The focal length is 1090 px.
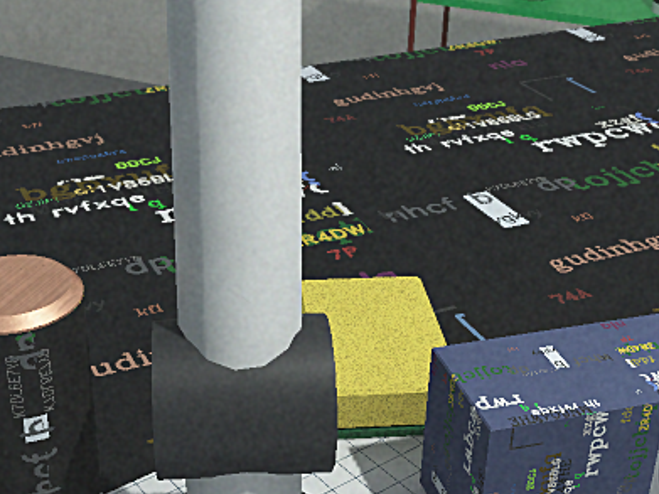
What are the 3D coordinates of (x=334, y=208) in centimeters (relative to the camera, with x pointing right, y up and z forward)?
(0.3, 2.7, 76.8)

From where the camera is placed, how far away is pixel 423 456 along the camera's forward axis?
501 millimetres

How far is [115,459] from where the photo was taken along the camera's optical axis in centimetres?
52.2

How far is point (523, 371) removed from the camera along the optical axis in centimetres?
46.1

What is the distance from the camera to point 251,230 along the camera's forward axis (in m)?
0.359

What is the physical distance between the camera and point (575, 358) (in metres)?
0.471

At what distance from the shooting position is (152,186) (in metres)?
0.792

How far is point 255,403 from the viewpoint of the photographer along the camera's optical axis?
1.209ft

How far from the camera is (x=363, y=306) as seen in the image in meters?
0.594

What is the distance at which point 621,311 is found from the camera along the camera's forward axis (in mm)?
658

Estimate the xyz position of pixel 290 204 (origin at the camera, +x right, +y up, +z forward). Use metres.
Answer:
(-0.013, 0.014, 0.366)

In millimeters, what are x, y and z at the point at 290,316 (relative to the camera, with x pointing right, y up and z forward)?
(-13, -24, 376)
